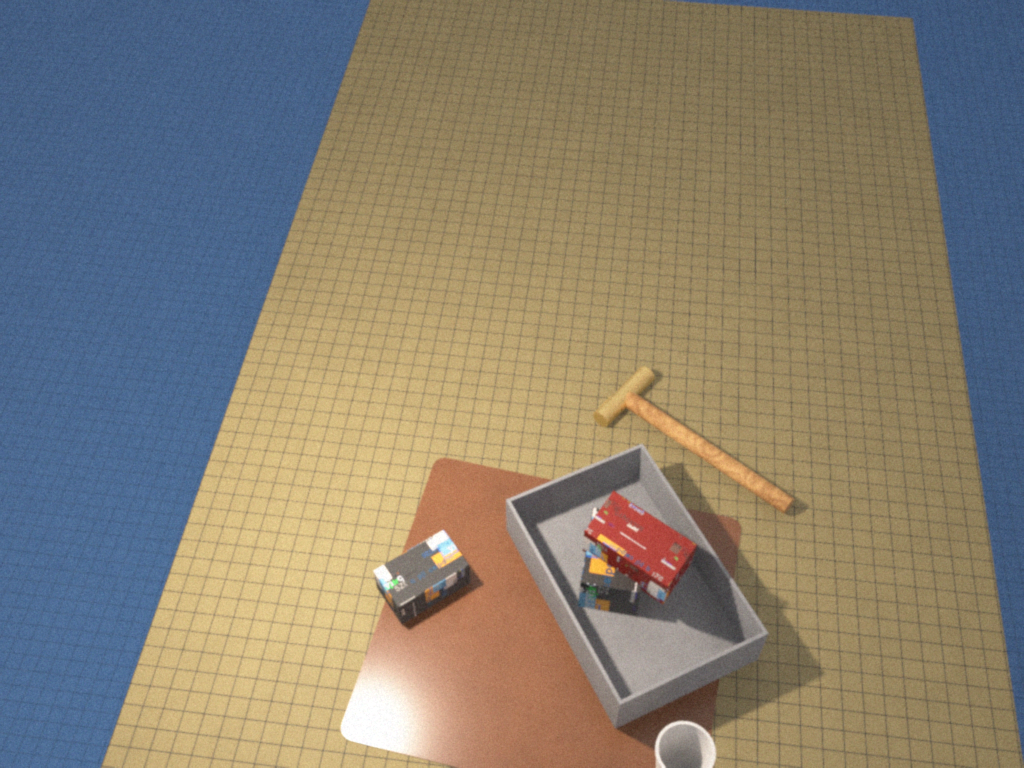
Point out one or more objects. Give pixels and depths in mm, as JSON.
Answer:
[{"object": "hammer", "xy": [686, 438], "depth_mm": 1546}]

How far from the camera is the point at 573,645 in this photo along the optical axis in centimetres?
136.6

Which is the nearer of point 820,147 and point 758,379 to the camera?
point 758,379

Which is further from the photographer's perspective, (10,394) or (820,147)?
(10,394)

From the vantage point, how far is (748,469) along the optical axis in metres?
1.51

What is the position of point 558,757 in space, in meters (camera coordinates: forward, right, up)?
(1.300, 0.054, -0.436)

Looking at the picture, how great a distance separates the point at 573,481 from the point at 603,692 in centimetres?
28.0

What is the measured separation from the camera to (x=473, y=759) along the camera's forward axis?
51.13 inches

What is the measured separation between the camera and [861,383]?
163.2cm

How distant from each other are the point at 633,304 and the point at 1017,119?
6.104 feet

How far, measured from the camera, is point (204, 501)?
1514 millimetres

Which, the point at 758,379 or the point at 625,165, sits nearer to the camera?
the point at 758,379

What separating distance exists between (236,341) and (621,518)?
1.47 metres

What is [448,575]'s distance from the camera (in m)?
1.39

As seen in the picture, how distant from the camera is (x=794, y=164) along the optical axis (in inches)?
75.58

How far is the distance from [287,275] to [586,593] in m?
0.73

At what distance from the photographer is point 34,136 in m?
3.00

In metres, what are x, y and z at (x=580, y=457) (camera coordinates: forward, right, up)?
(1.555, 0.096, -0.103)
